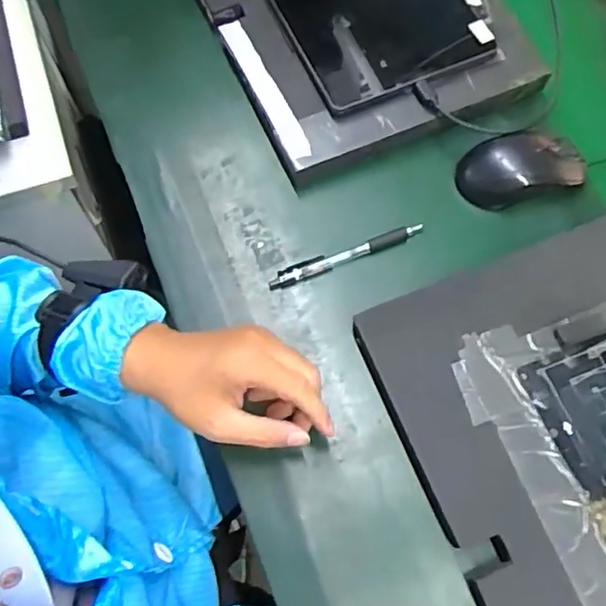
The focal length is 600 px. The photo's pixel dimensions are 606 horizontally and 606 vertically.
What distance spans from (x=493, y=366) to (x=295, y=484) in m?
0.173

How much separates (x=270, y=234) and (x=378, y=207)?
0.098 m

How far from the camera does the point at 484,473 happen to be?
432 millimetres

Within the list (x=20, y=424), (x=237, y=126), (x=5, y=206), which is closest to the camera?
(x=20, y=424)

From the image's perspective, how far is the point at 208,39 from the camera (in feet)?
1.943

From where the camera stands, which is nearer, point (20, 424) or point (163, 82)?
point (20, 424)

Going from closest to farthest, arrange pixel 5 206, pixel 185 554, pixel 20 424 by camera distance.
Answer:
1. pixel 20 424
2. pixel 185 554
3. pixel 5 206

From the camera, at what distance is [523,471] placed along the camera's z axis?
42.5 cm

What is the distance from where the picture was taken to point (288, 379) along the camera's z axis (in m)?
0.408

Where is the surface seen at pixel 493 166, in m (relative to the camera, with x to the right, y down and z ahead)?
(0.164, -0.118, 0.519)

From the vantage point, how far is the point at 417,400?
17.90 inches

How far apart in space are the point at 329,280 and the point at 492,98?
227 millimetres

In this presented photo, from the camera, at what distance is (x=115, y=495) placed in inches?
18.13

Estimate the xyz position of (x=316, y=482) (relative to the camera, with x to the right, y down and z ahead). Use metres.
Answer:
(0.010, 0.134, 0.450)

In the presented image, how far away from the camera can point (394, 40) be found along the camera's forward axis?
1.929ft

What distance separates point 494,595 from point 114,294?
0.345 m

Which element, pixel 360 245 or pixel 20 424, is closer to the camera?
pixel 20 424

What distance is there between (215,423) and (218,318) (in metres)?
0.116

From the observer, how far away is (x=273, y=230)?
0.524m

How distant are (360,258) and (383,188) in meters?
0.072

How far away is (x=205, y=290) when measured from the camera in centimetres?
51.1

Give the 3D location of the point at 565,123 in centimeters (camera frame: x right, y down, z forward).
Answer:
(24.6, -16.8, 56.2)

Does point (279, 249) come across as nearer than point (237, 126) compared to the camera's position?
Yes
